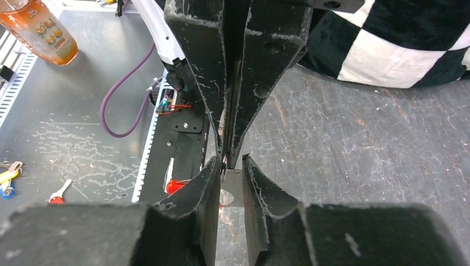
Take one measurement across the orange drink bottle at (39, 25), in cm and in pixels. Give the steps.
Physical size ≈ 9.4 cm
Edges: (23, 44), (51, 13)
Apparent size = √((51 - 23)² + (44 - 13)²) = 42 px
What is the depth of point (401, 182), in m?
0.474
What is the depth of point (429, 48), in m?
0.435
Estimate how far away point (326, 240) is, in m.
0.030
